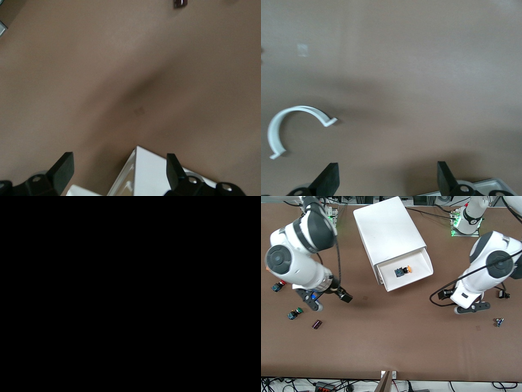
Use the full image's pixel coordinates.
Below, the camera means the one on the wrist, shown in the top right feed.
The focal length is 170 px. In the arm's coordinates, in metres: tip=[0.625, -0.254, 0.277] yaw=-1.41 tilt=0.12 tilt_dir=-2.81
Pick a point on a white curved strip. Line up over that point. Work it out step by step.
White curved strip: pixel (274, 128)
Where the gripper would land: (393, 104)
Gap right in the image ≈ -0.310 m
Gap up in the image ≈ -0.051 m
Image right, in the arm's axes = (cos(yaw), sin(yaw)) = (cos(-1.41), sin(-1.41)) = (0.160, -0.987)
Image up, in the arm's axes = (-sin(yaw), cos(yaw)) = (0.987, 0.160)
Move = gap right · image right + gap up · image up = -0.310 · (0.160, -0.987) + (-0.051) · (0.987, 0.160) = (-0.100, 0.298) m
New position = tip + move = (0.625, -0.254) + (-0.100, 0.298) = (0.525, 0.044) m
Length of the move = √((-0.100)² + 0.298²) = 0.314 m
Lined up before the move (within 0.02 m)? 0.314 ≥ 0.02, so no
